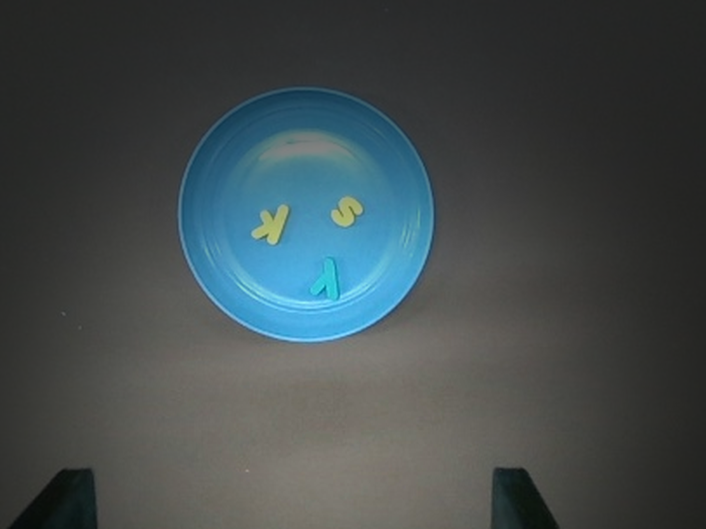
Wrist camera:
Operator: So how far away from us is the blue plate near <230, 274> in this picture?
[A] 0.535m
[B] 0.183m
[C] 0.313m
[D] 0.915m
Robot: [A] 0.535m
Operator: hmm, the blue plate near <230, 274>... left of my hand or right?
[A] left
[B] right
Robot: [A] left
